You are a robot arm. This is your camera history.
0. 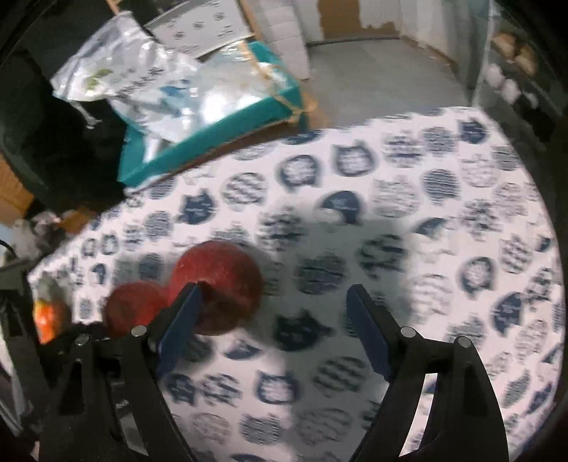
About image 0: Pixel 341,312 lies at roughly 0.155m from the camera.
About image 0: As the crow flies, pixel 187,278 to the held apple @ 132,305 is 0.072m.
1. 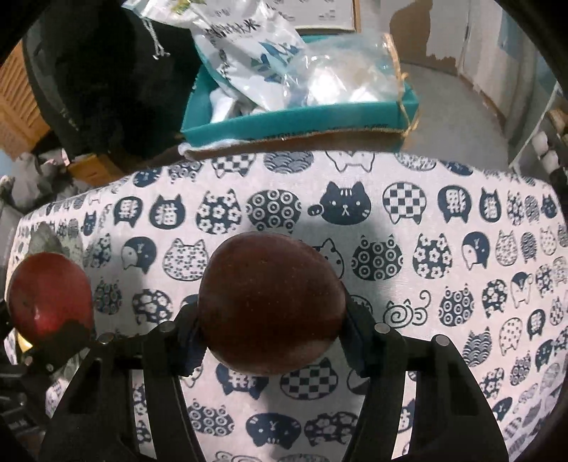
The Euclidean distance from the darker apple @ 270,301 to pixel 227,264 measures 0.021m.
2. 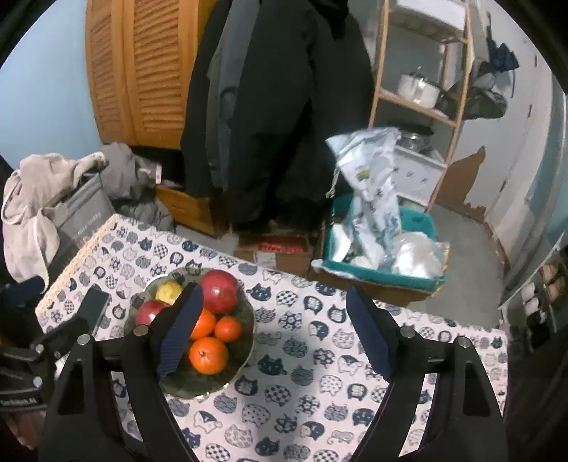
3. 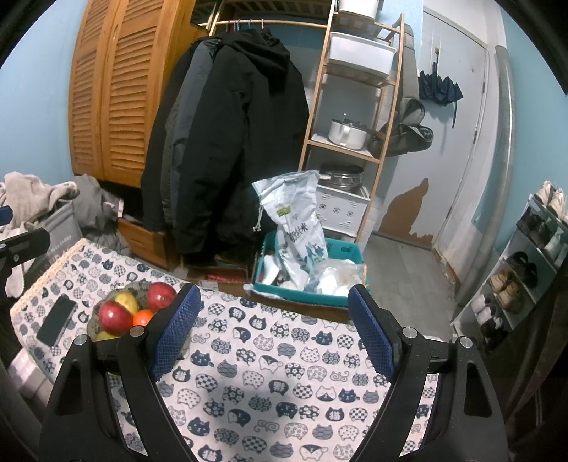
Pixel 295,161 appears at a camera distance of 0.772m.
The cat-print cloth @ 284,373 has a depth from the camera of 0.370m.
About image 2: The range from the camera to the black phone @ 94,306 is 0.339m.
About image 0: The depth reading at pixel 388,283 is 0.150m.
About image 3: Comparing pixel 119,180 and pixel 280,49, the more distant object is pixel 119,180.
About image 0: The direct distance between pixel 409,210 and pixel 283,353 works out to 0.156m.
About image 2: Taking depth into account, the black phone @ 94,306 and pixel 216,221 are 0.621m apart.
